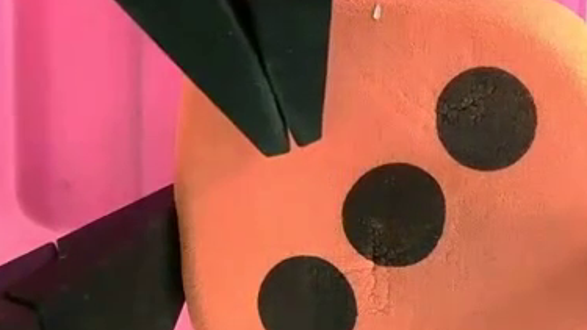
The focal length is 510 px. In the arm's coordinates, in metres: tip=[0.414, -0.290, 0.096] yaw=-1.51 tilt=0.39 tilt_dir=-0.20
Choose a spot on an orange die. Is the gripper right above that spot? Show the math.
Orange die: pixel (396, 200)
Going straight down, the gripper lands at: (406, 207)
Offset right in the image ≈ -0.007 m
Offset up in the image ≈ 0.005 m
Image right, in the arm's axes = (cos(yaw), sin(yaw)) = (cos(-1.51), sin(-1.51)) = (0.061, -0.998)
Image up, in the arm's axes = (-sin(yaw), cos(yaw)) = (0.998, 0.061)
Move = offset right × image right + offset up × image up = -0.007 × (0.061, -0.998) + 0.005 × (0.998, 0.061) = (0.005, 0.007) m
Goal = tip + move = (0.414, -0.290) + (0.005, 0.007) = (0.419, -0.283) m
Distance to move = √(0.005² + 0.007²) = 0.009 m
Lined up (within 0.02 m)? 0.009 < 0.02, so yes
